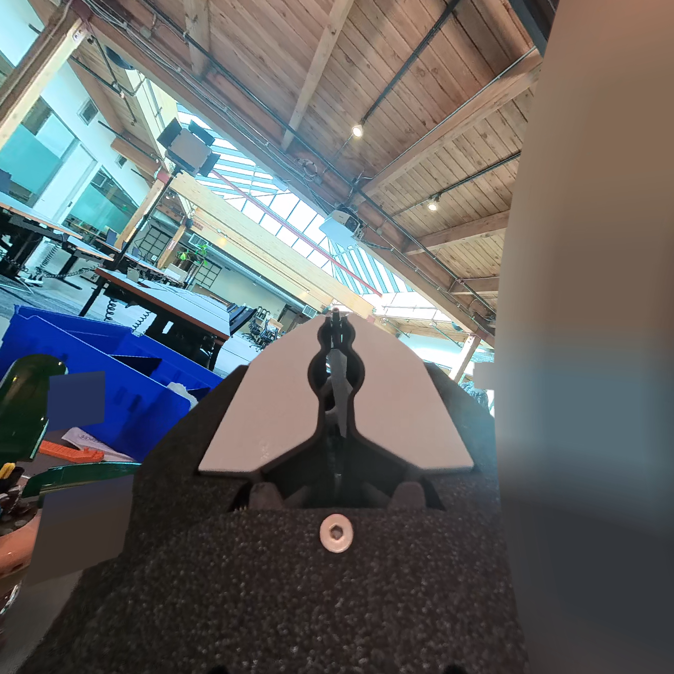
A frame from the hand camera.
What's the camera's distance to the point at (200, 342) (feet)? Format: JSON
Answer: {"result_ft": 7}
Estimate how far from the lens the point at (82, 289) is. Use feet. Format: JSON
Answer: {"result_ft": 14}
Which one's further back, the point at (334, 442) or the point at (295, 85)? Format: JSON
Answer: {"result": "point at (295, 85)"}
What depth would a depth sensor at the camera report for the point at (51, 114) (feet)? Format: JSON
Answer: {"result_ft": 15}
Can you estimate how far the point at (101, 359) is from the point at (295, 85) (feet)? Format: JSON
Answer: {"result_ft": 13}
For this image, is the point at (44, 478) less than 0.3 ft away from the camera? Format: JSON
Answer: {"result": false}
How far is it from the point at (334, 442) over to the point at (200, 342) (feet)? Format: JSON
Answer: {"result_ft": 7}
